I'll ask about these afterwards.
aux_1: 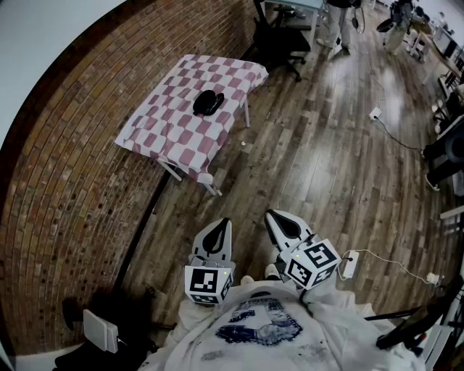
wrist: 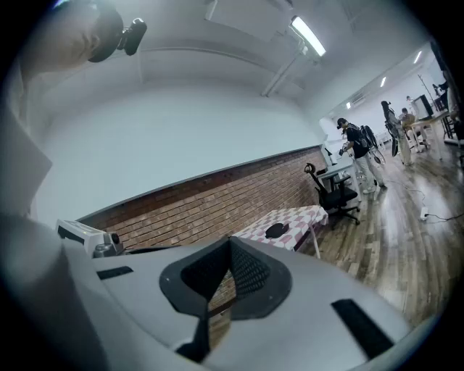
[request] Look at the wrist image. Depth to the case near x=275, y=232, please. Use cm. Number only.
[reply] 71.3
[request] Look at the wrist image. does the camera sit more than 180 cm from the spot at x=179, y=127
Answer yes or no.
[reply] No
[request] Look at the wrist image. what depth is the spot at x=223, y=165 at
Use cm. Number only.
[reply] 109.0
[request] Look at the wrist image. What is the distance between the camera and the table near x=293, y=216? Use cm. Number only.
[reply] 87.5
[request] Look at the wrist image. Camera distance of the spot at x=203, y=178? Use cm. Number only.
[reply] 111.6
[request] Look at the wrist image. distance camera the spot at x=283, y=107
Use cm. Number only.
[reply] 213.2
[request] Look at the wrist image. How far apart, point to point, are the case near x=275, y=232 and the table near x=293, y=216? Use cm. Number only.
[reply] 28.5
